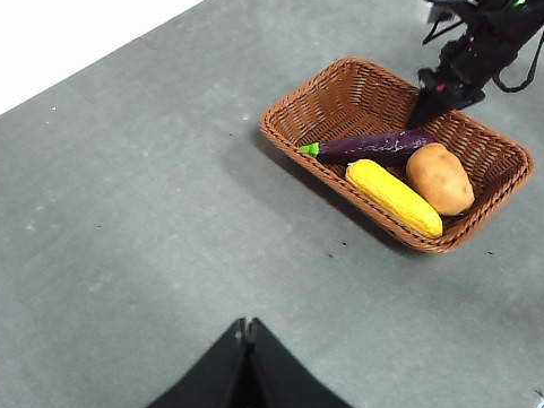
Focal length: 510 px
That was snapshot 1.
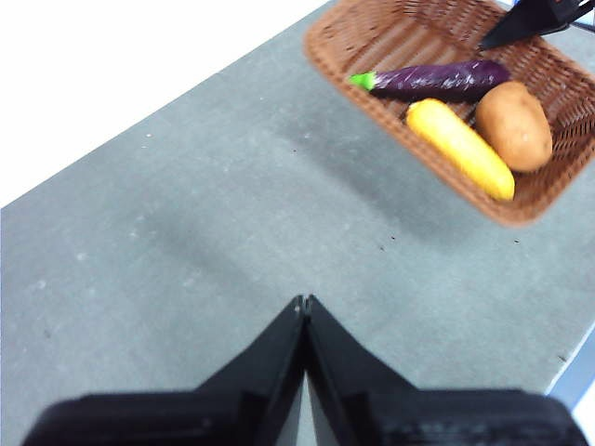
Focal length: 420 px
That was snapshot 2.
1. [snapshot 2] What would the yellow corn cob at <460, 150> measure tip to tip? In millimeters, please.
Looks like 133 mm.
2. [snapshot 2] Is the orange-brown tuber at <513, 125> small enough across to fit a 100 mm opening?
Yep
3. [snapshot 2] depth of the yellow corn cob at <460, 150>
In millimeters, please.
Close to 424 mm.
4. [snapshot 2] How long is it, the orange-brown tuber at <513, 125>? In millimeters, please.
Roughly 94 mm at its longest.
